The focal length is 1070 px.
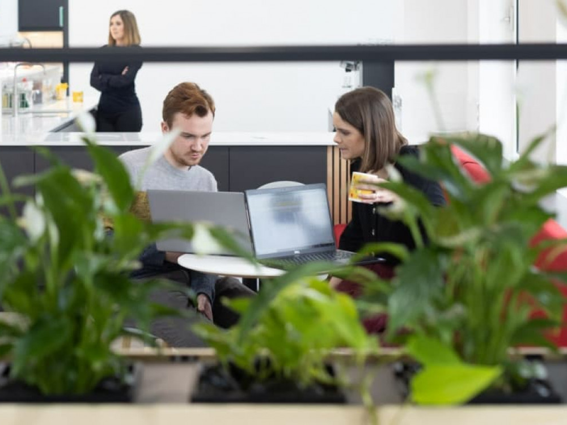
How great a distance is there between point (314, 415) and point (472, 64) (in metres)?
5.47

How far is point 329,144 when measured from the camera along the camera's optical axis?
17.7 ft

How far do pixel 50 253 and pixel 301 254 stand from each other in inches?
93.5

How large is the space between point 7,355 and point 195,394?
0.31 meters

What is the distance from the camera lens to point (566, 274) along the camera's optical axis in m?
1.29

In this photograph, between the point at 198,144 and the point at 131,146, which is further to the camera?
the point at 131,146

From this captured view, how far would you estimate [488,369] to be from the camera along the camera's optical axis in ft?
3.86

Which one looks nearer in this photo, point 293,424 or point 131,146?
point 293,424

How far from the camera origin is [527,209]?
1295mm

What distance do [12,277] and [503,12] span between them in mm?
5247

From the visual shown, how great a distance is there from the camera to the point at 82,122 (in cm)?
133

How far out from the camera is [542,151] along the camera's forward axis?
14.5ft

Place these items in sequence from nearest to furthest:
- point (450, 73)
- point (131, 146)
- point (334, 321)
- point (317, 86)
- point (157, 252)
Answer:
point (334, 321), point (157, 252), point (131, 146), point (450, 73), point (317, 86)

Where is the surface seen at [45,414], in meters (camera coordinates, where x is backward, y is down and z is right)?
(-1.26, 0.24, -0.28)

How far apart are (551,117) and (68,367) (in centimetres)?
333

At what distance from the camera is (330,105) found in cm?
1092

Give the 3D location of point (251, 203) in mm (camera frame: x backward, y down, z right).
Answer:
(-3586, -29, -107)

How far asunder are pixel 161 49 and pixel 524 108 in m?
3.63

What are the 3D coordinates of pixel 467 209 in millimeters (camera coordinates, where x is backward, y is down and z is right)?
(-1276, -4, 220)

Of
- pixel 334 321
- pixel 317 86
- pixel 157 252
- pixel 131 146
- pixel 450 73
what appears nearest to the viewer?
pixel 334 321

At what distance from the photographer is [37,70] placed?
8378mm

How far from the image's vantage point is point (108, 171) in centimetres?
128

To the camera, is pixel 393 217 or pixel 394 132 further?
pixel 394 132
